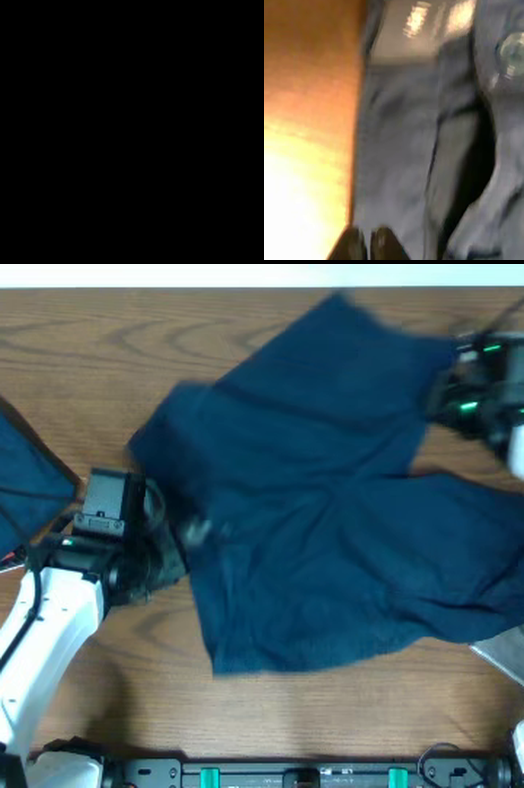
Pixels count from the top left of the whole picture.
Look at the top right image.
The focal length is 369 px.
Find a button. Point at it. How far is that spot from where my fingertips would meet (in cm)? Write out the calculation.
Where the fingertips would meet: pixel (364, 244), depth ≈ 9.5 cm
Button: pixel (515, 51), depth ≈ 19.1 cm
Ahead = object depth - fingertip depth = 19.1 - 9.5 = 9.6 cm
Right of the fingertips ≈ 7.8 cm
Down from the fingertips ≈ -6.7 cm
Straight-line distance = √(ahead² + right² + down²) = √(9.6² + 7.8² + (-6.7)²) = 14.1 cm
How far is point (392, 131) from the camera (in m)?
0.177
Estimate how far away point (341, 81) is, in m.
0.155
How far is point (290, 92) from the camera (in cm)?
14.8
